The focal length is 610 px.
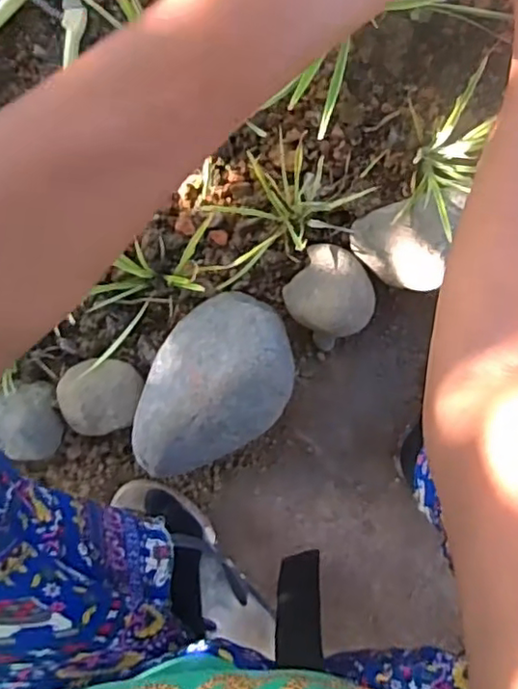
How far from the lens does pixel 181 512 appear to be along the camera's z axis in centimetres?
70.0

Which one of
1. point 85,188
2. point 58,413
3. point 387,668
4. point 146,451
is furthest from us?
point 58,413

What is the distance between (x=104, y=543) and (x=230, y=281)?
0.25 meters

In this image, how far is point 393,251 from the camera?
53.3cm

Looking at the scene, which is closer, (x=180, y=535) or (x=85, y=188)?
(x=85, y=188)

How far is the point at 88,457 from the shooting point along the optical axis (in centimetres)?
68.4

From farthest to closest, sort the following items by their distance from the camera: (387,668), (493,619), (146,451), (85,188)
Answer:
(146,451) → (387,668) → (493,619) → (85,188)

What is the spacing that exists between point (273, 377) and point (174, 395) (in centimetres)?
9.3

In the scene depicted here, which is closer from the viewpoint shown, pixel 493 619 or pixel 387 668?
pixel 493 619

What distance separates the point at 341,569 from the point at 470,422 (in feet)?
1.57

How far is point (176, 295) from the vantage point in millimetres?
606

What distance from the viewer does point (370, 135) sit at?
0.55 metres

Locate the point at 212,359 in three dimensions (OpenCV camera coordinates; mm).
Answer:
(-40, 12, 558)

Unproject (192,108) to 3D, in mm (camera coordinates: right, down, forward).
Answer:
(-24, -85, 214)

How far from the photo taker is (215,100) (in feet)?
0.71

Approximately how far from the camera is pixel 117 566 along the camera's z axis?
1.806 ft

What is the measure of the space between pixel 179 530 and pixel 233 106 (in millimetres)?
564

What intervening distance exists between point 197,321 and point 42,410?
0.18m

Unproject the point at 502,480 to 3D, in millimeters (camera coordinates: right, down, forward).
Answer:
(102, 56, 260)

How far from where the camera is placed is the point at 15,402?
63.6cm

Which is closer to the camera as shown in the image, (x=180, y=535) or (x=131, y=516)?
(x=131, y=516)

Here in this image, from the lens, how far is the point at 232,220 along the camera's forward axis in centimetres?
58.8

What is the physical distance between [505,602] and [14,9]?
595mm
